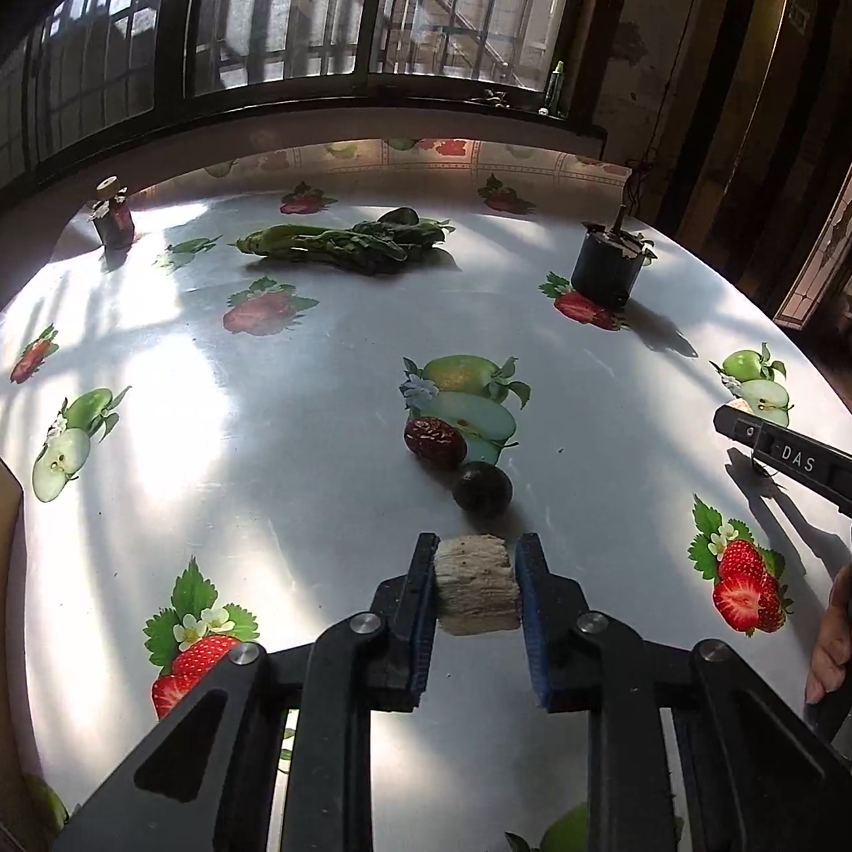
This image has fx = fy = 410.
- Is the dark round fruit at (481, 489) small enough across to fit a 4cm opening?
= yes
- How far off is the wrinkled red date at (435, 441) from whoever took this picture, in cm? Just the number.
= 18.7
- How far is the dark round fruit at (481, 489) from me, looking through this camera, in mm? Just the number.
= 174
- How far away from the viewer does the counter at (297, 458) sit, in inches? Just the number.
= 7.4
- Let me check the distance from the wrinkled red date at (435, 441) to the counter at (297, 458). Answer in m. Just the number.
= 0.071
